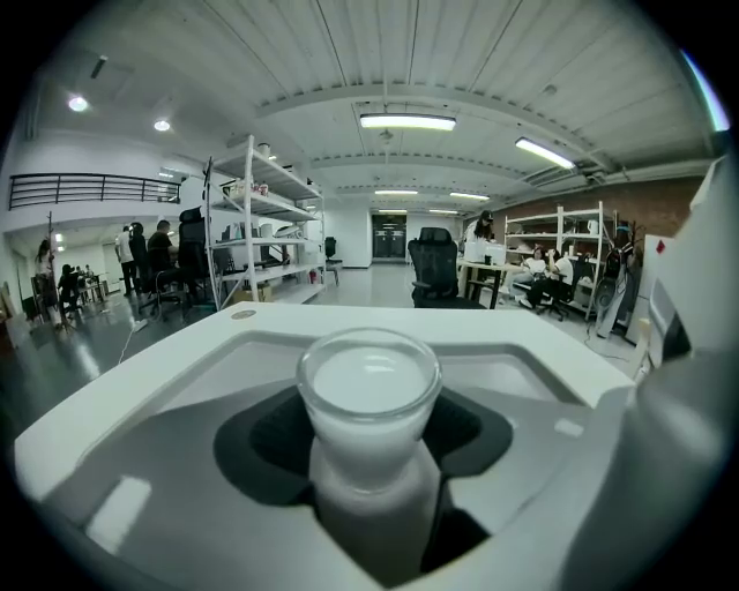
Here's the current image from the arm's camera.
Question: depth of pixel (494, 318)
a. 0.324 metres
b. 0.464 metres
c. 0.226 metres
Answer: a.

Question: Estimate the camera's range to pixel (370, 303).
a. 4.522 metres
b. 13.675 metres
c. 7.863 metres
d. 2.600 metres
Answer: d.

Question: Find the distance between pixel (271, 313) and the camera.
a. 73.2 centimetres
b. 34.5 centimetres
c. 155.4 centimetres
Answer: b.

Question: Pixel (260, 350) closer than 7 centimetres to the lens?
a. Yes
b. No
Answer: b.

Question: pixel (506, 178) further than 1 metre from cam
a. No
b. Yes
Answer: b.

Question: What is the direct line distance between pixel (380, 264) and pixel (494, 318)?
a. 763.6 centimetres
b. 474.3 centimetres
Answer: b.

